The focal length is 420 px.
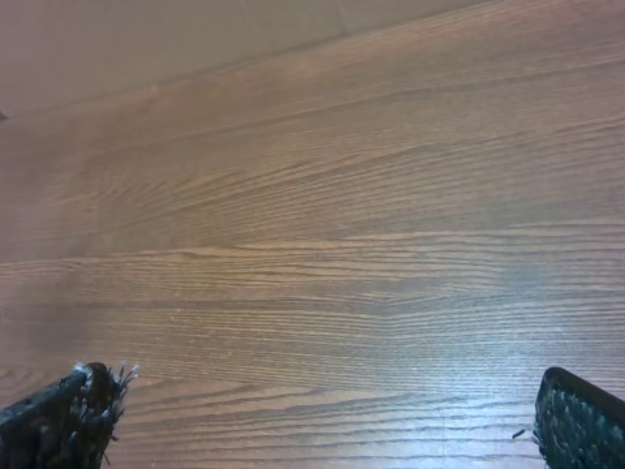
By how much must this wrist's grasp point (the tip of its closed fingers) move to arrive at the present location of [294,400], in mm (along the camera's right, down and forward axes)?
(-21, 124, 308)

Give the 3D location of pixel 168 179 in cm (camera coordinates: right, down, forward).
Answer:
(-21.7, -8.4, 65.1)

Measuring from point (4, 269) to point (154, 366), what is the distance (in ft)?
1.26

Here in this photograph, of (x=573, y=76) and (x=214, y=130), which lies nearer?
(x=573, y=76)

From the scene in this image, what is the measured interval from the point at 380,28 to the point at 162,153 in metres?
0.40

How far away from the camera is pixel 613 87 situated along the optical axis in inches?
17.38

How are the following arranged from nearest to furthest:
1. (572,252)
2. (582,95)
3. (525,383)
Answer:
(525,383), (572,252), (582,95)

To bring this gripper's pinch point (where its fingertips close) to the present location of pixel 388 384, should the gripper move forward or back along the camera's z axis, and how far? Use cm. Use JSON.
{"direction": "forward", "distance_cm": 28.2}

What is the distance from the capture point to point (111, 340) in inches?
20.81

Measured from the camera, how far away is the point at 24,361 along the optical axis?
0.57 m

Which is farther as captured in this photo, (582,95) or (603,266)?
(582,95)

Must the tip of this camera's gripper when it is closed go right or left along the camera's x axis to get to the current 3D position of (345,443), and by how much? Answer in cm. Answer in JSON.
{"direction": "right", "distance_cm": 2.5}

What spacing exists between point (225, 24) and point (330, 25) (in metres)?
0.17

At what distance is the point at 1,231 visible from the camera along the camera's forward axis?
0.75m

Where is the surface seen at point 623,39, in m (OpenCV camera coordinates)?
(0.362, -0.227, 0.469)

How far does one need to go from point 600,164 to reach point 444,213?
0.16m

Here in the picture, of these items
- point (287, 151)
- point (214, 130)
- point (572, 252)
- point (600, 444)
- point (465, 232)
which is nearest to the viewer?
point (600, 444)

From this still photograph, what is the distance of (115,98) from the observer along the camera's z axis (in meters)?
0.85

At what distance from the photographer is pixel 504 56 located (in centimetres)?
52.4

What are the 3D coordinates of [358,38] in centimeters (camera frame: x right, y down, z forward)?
(7.3, -30.8, 65.6)

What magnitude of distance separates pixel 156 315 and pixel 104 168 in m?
0.34

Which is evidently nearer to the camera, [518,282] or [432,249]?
[518,282]

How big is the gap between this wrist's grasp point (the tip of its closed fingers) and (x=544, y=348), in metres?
0.32

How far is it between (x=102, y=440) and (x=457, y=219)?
1.317 ft

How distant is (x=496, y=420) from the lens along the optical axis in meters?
0.33

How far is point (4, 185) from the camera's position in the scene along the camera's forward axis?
833mm

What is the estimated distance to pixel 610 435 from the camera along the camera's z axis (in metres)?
0.07
